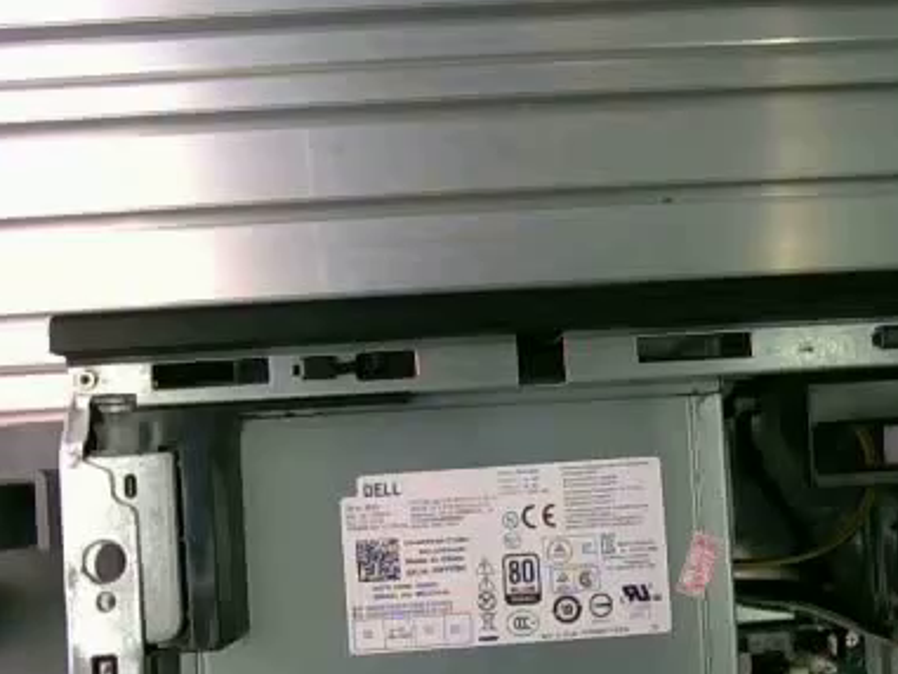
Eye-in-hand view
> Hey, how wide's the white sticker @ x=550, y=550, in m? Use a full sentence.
The true width of the white sticker @ x=550, y=550 is 0.042 metres.
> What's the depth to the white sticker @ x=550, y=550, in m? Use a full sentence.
The range from the camera to the white sticker @ x=550, y=550 is 0.224 metres.
